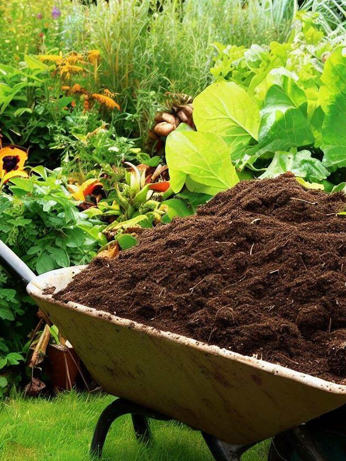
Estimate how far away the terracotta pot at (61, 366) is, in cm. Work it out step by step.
Opposite edges: (67, 342), (67, 390)
Actual size ≈ 19.5 cm
Size in the image = 390 - 342 = 48 px
Focal length ≈ 640 px
Depth = focal length * actual size / size in the image = 640 * 19.5 / 48 = 260.0 cm
